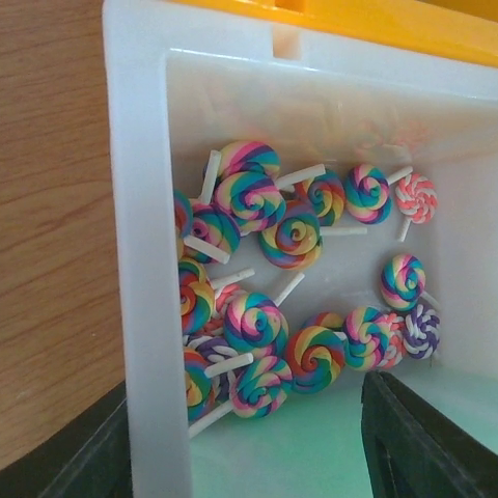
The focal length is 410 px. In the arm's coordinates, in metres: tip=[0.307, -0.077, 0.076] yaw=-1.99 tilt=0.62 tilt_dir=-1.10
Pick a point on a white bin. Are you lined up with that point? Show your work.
White bin: at (200, 80)
Spot straight below the gripper: (208, 358)
Gap right in the picture ≈ -0.017 m
Gap up in the picture ≈ 0.071 m
Picture right, in the arm's axes = (cos(yaw), sin(yaw)) = (cos(-1.99), sin(-1.99)) = (-0.407, -0.913)
Picture up, in the arm's axes = (-sin(yaw), cos(yaw)) = (0.913, -0.407)
Move = gap right × picture right + gap up × picture up = -0.017 × (-0.407, -0.913) + 0.071 × (0.913, -0.407) = (0.072, -0.013) m
New position = tip + move = (0.307, -0.077) + (0.072, -0.013) = (0.379, -0.090) m
Length of the move = √(0.072² + (-0.013)²) = 0.073 m
Lined up (within 0.02 m)? 0.073 ≥ 0.02, so no
